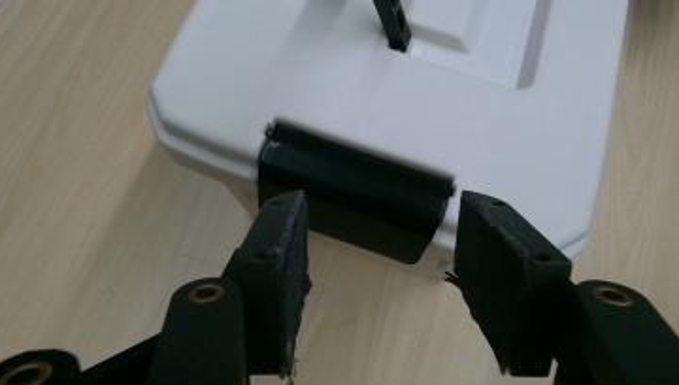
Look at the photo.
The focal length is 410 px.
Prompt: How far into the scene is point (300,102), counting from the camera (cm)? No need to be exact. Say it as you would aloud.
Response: Sixteen centimetres.

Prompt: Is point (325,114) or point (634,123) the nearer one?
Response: Point (325,114).

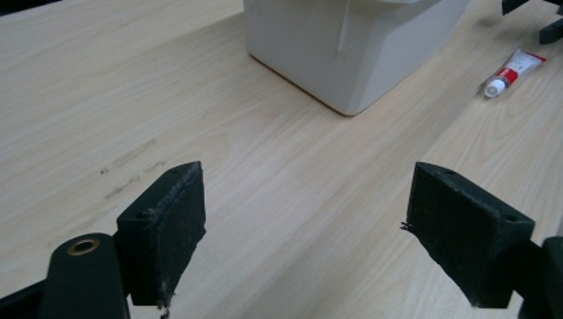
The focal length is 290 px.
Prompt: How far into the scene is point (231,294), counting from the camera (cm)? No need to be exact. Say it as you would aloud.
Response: Eighteen centimetres.

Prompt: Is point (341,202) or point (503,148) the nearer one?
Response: Point (341,202).

